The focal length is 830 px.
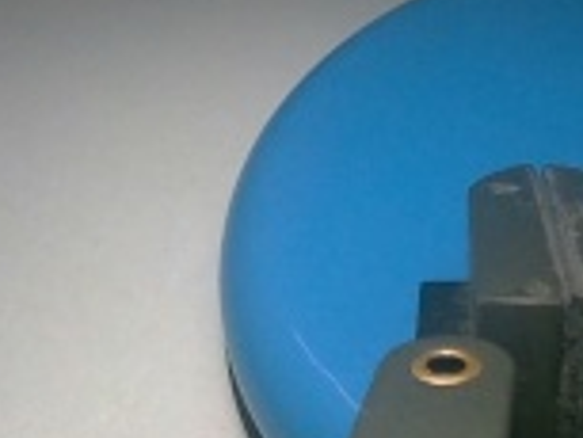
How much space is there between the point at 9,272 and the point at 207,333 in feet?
0.145

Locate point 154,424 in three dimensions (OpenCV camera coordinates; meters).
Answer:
(-0.021, 0.033, 0.140)

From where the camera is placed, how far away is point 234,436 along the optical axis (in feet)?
0.443

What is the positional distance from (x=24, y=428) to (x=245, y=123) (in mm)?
76

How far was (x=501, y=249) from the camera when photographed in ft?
0.288

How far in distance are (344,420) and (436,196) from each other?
0.128 feet

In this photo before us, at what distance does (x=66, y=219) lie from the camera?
178mm

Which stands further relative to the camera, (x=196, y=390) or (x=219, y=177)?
(x=219, y=177)

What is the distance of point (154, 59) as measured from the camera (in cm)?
20.9

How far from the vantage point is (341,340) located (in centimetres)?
11.5

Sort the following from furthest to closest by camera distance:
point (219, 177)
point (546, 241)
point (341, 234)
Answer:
1. point (219, 177)
2. point (341, 234)
3. point (546, 241)

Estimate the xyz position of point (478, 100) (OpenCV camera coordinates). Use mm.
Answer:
(32, -20, 140)

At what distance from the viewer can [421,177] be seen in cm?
13.1

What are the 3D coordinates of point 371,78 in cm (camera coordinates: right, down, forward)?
(1.5, -2.5, 15.0)

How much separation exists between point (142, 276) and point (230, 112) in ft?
0.150

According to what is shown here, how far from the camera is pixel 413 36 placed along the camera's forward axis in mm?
155

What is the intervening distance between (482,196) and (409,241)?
2.3 centimetres

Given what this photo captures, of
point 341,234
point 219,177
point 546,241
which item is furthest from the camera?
point 219,177

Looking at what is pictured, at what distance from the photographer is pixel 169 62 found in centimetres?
20.7

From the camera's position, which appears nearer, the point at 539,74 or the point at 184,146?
the point at 539,74

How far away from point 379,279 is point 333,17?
104 millimetres

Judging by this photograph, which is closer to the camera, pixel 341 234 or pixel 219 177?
pixel 341 234

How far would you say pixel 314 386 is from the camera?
113 mm
